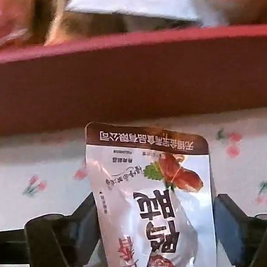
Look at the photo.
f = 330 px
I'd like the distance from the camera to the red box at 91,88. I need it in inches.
6 inches.
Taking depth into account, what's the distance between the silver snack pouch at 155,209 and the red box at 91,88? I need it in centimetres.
6 centimetres.
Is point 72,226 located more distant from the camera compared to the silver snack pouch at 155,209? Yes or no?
No.
